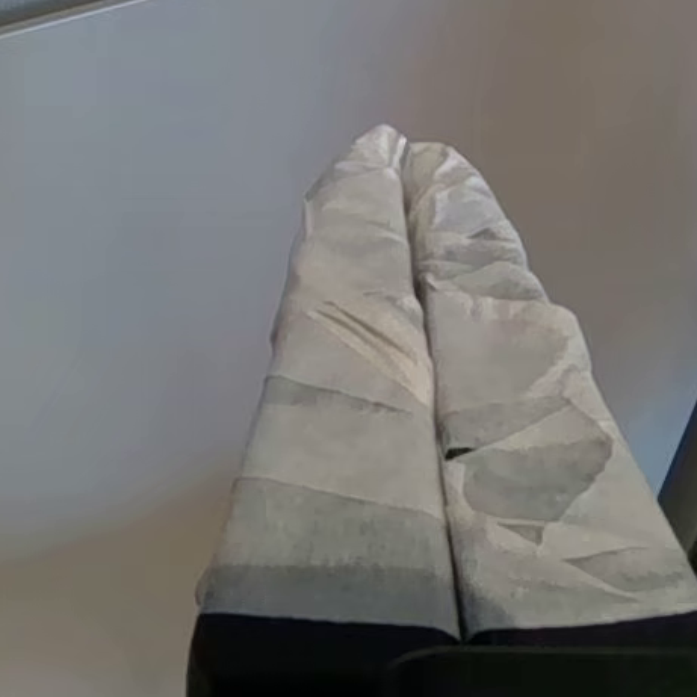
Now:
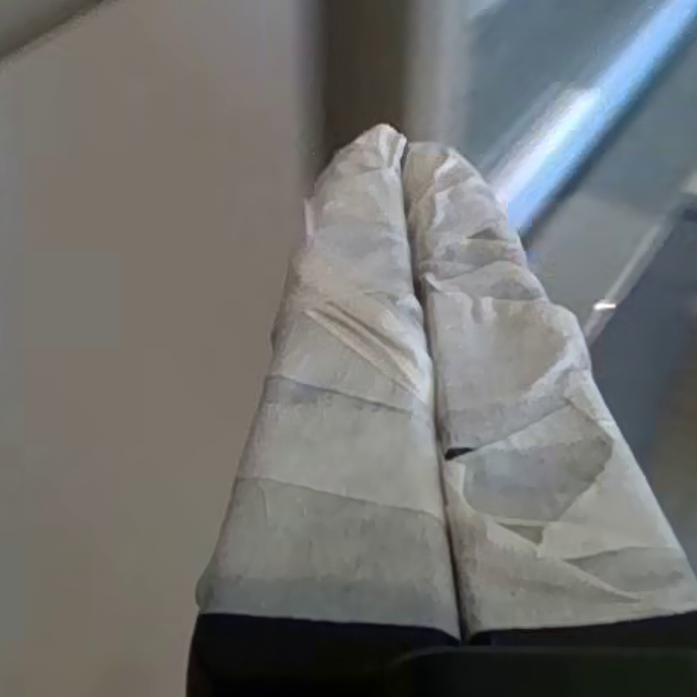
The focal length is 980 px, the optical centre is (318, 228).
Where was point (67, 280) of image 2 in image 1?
[682, 36]
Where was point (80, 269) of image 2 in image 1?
[692, 33]
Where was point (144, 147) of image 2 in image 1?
out of view
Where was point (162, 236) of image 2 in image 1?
out of view
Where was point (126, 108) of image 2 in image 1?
out of view
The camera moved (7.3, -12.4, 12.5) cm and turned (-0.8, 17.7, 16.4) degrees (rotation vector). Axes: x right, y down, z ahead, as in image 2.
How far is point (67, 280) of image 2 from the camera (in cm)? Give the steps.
In image 1: (682, 36)
Lens distortion: small
Without the rotation = (682, 36) rotated by (0.8, -17.7, -16.4) degrees = (302, -16)
Parallax in y = -16 - 280 = -296 px
Pixels from centre = -16 - 228 = -244 px
Depth = (focal length * move down - pixels from centre * move ahead) / parallax = (980 * (-12.4) - (-244) * 12.5) / (-296) = (-12152 - (-3050)) / (-296) = -9102 / (-296) = 30.8 cm
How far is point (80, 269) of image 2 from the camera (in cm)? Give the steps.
In image 1: (692, 33)
Lens distortion: small
Without the rotation = (692, 33) rotated by (0.8, -17.7, -16.4) degrees = (310, -21)
Parallax in y = -21 - 269 = -290 px
Pixels from centre = -21 - 228 = -249 px
Depth = (focal length * move down - pixels from centre * move ahead) / parallax = (980 * (-12.4) - (-249) * 12.5) / (-290) = (-12152 - (-3112.5)) / (-290) = -9039.5 / (-290) = 31.2 cm
